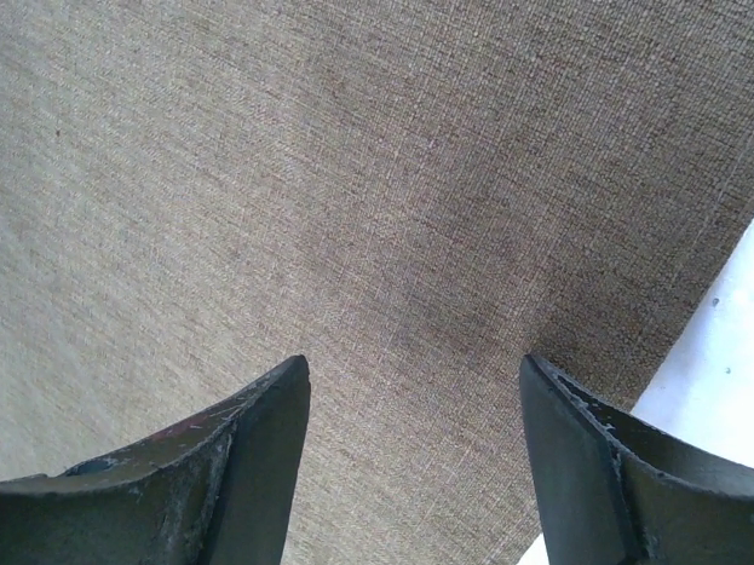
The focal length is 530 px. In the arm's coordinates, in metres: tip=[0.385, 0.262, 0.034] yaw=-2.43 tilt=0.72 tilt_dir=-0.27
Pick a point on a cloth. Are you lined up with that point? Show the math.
Cloth: pixel (408, 190)
Where the gripper would land if lowered straight down: (436, 347)
Error right in the image: about -0.008 m
Error up in the image: about 0.047 m
Image right, in the arm's axes = (cos(yaw), sin(yaw)) = (cos(-2.43), sin(-2.43)) = (-0.757, -0.653)
Image up, in the arm's axes = (-sin(yaw), cos(yaw)) = (0.653, -0.757)
Move = error right * image right + error up * image up = -0.008 * (-0.757, -0.653) + 0.047 * (0.653, -0.757) = (0.037, -0.030) m
Goal = tip + move = (0.385, 0.262) + (0.037, -0.030) = (0.422, 0.232) m
Distance to move = sqrt(0.037^2 + (-0.030)^2) = 0.048 m
Lined up (within 0.02 m)? 0.048 >= 0.02, so no
